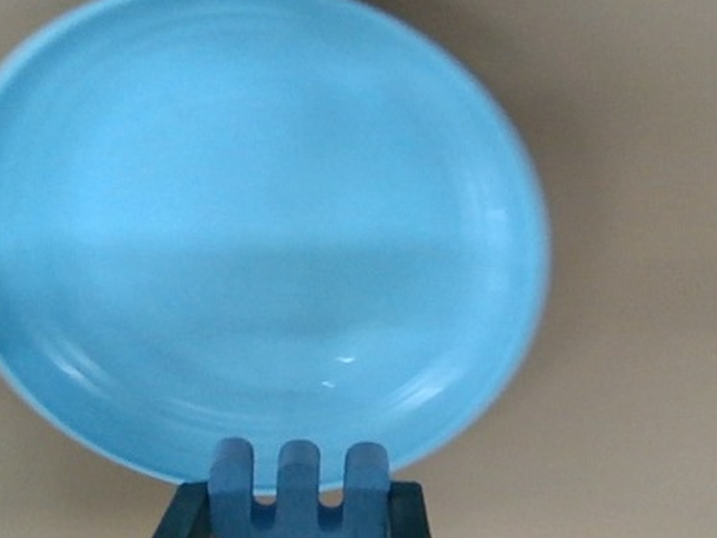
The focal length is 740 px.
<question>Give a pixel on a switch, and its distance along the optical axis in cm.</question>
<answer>I can't tell, because I don't see any switch.</answer>
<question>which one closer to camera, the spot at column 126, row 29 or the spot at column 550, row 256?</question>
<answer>The spot at column 126, row 29</answer>
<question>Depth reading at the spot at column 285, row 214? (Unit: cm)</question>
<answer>25.7 centimeters</answer>
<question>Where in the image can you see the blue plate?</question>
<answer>column 109, row 159</answer>
